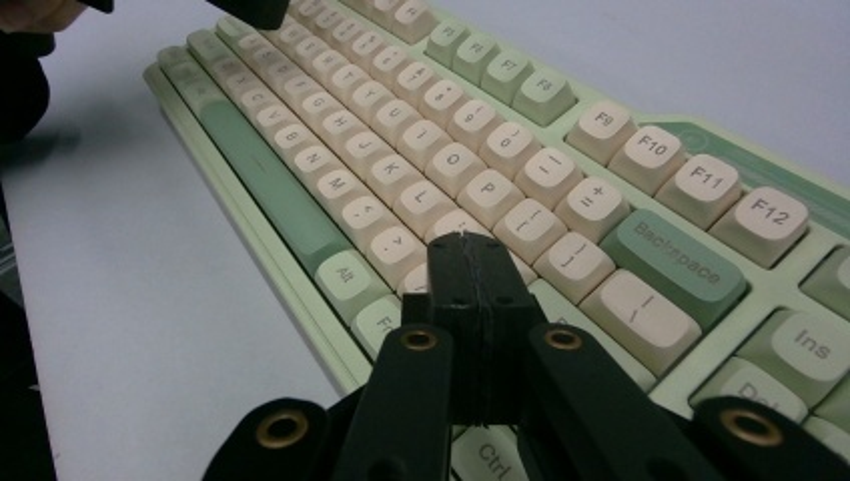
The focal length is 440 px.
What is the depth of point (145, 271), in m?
0.193
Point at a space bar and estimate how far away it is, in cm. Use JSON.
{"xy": [307, 231], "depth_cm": 15.5}
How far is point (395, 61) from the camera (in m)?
0.194
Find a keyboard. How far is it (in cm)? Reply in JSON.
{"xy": [381, 133], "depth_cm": 18.0}
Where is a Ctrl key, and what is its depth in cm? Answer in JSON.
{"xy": [486, 455], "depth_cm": 10.5}
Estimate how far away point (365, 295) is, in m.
0.137
